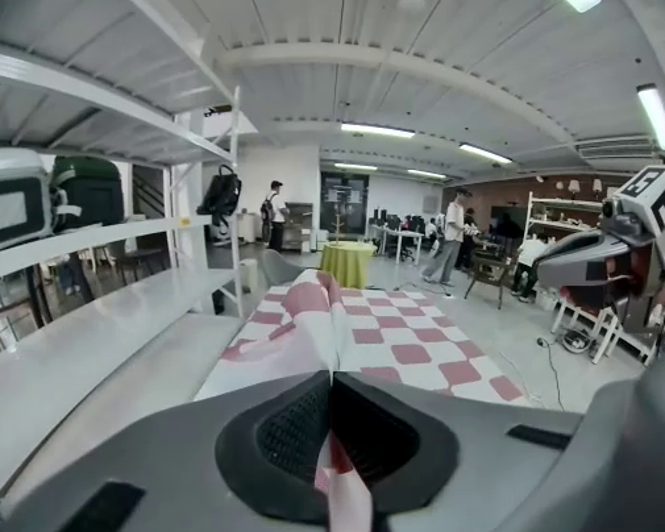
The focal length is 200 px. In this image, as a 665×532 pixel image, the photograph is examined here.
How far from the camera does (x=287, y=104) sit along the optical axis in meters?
2.765

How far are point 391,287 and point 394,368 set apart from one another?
2.695m

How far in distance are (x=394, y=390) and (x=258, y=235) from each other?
5.354m

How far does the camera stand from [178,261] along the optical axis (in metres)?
1.452

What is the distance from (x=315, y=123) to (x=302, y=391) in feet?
14.335

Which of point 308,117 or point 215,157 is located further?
point 308,117

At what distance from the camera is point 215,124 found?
10.522 ft

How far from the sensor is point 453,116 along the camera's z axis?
253.4 cm

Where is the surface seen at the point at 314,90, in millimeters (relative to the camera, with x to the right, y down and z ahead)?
(-256, -2574, 2358)

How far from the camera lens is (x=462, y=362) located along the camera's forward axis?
37.1cm

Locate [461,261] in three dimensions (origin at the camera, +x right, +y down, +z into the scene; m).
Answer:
(3.127, -0.130, 4.344)

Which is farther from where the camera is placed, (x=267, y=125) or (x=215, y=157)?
(x=267, y=125)

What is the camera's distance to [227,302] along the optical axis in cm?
217.3

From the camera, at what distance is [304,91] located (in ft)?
7.836

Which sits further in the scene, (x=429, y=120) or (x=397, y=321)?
(x=429, y=120)

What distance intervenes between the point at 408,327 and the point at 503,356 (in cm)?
173.1

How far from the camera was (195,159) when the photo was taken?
112.6cm

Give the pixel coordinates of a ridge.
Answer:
(302, 314)
